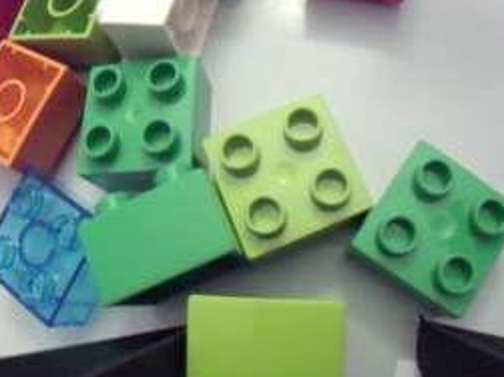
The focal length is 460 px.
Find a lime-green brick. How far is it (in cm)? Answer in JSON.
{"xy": [268, 347], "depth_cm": 8.3}
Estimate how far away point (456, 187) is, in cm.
10.5
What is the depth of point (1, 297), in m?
0.117
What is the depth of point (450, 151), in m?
0.126
